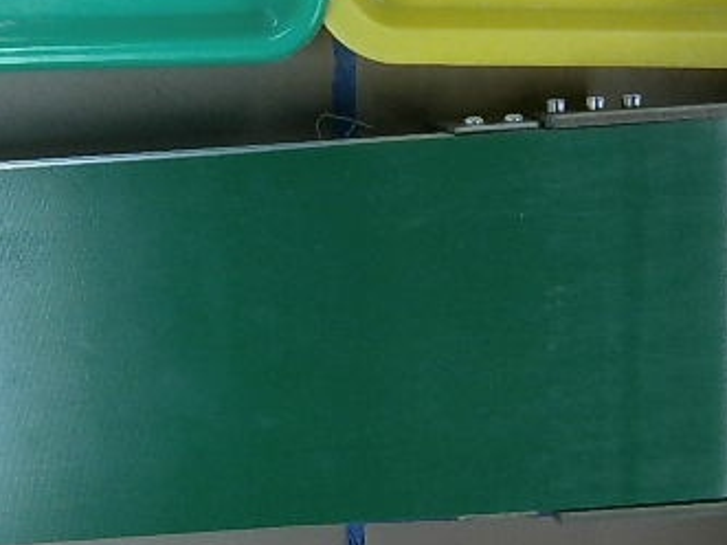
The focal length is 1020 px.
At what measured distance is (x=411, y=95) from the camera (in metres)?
0.44

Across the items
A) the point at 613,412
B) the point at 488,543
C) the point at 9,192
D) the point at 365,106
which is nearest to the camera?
the point at 9,192

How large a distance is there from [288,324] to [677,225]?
0.15m

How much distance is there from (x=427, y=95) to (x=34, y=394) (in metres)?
0.20

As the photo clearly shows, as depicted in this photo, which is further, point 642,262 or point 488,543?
point 488,543

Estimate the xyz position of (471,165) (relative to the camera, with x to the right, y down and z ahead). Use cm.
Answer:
(4.0, -4.0, 38.0)

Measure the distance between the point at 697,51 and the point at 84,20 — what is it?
25.3cm

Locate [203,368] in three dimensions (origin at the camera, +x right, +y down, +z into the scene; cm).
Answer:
(-6.2, 3.7, 39.3)

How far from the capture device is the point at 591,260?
1.280 feet

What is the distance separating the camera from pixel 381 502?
1.337 ft

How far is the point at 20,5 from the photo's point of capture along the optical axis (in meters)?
0.42

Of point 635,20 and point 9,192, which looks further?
point 635,20

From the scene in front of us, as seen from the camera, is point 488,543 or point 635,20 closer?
point 635,20

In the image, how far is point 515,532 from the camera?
489 mm

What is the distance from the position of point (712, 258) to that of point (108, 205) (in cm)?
23.0

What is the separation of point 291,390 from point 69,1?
18.8 cm

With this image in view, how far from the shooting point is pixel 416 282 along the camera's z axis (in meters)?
0.39

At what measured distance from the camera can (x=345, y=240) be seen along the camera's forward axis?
385mm

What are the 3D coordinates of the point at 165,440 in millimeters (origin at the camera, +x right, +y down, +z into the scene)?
(-78, 66, 399)

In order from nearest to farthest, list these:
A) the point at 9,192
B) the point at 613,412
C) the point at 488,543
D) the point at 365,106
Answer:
1. the point at 9,192
2. the point at 613,412
3. the point at 365,106
4. the point at 488,543

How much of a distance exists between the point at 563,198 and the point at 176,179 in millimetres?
145

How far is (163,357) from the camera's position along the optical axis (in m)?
0.39

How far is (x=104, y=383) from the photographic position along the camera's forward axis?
393 millimetres
